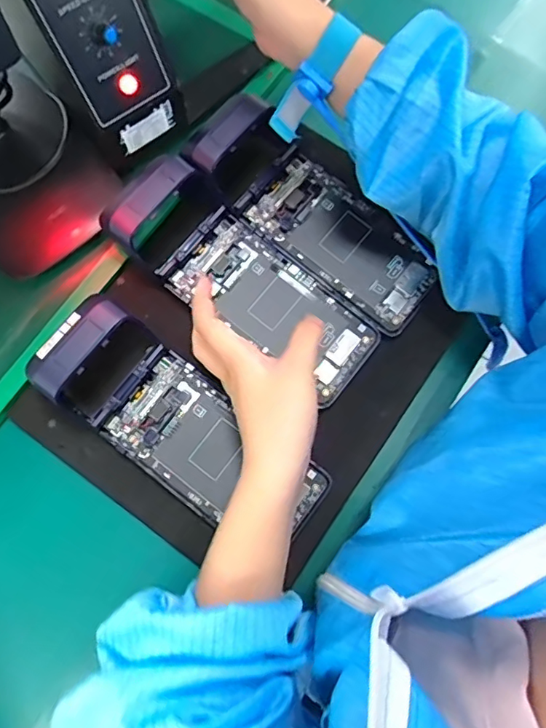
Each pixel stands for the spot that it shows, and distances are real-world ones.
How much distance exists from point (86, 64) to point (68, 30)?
0.85 inches

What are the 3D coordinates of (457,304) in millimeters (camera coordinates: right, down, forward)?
(137, -44, 384)

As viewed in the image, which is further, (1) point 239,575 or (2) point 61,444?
(2) point 61,444

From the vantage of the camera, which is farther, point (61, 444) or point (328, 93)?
point (61, 444)

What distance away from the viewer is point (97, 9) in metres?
0.33

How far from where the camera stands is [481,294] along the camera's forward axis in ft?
1.21

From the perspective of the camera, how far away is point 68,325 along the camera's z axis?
36.2cm

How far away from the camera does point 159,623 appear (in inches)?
10.45

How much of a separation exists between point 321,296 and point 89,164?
0.715ft

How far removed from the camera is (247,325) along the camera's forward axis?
1.321 feet

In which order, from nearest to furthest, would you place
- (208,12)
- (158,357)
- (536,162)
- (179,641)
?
(179,641) → (536,162) → (158,357) → (208,12)

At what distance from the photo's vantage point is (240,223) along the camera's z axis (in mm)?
422

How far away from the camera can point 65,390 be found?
395mm

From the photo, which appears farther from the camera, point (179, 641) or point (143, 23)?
point (143, 23)

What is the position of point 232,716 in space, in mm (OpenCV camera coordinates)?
(-21, 183, 268)

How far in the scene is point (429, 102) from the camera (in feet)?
1.09

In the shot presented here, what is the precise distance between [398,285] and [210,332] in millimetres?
170

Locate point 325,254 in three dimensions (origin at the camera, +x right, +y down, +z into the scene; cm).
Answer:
(4.3, -8.9, 42.0)

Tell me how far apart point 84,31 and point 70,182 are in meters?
0.11

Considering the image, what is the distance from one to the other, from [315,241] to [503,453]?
0.759 feet

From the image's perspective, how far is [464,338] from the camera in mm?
416

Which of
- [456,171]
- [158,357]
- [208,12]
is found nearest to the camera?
[456,171]

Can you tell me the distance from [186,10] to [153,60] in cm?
16.7
